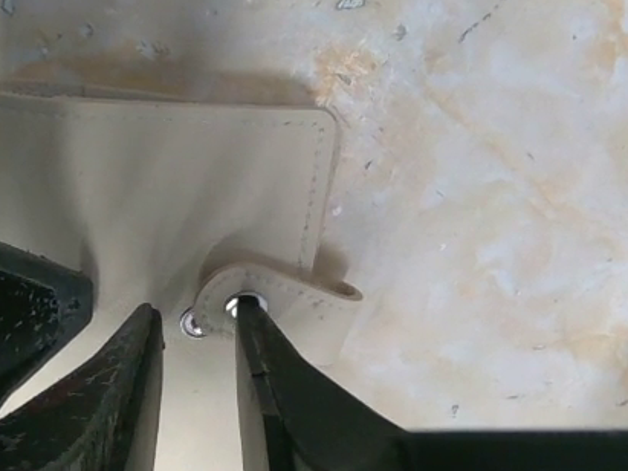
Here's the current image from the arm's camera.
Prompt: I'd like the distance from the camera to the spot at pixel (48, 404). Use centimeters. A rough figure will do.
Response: 9 centimeters.

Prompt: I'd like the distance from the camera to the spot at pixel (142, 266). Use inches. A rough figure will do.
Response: 6 inches.

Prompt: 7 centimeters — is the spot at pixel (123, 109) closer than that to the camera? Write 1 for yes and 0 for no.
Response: 0

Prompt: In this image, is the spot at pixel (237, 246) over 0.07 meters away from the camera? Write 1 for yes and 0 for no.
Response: 1

